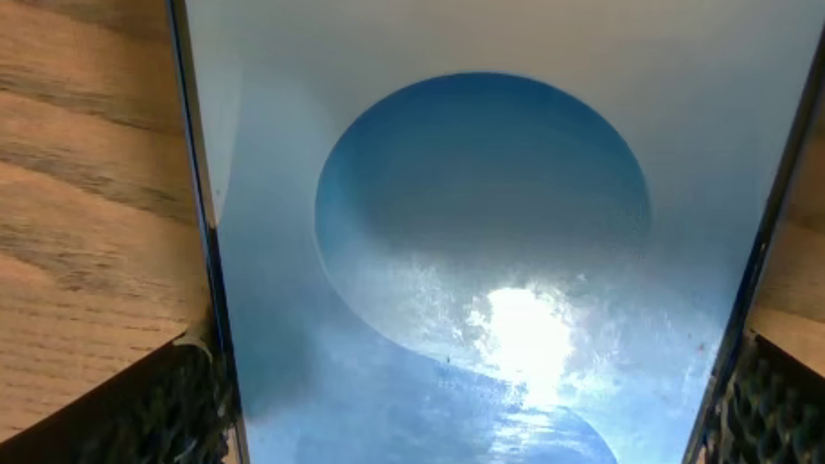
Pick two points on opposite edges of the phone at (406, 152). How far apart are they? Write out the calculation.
Actual span ≈ 7.3 cm
Endpoints: (193, 152), (797, 152)
Span in pixels = 797 − 193 = 604 px
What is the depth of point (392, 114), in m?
0.068
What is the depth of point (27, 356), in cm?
9.8
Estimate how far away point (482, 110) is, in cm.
6.7
